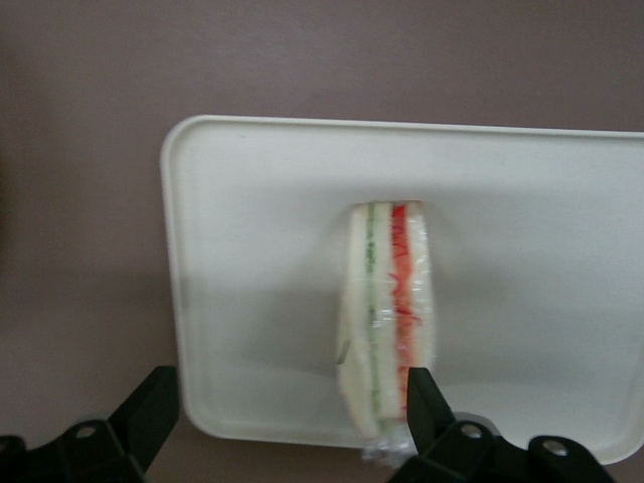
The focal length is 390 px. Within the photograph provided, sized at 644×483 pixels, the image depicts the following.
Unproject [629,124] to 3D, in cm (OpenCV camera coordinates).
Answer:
(19.5, -7.9, 24.9)

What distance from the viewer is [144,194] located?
28.5 centimetres

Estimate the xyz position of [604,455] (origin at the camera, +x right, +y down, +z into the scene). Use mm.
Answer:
(233, 174, 325)

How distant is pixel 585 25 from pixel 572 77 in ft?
0.094

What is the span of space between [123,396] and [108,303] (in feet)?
0.300

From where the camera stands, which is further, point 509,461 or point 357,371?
point 357,371

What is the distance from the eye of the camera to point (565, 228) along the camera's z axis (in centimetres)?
27.1

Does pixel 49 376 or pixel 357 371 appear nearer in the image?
pixel 357 371

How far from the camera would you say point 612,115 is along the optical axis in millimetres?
248

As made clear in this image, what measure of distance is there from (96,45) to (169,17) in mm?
54

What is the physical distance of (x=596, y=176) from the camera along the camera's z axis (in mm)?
260

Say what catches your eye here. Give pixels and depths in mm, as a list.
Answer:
- tray (252,301): 303 mm

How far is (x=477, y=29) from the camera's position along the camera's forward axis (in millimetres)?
238

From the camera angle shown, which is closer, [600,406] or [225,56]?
[225,56]

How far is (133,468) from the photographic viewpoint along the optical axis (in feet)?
0.277

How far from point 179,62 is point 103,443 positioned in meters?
0.235

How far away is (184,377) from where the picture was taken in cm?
32.6

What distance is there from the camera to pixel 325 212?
27.8 centimetres
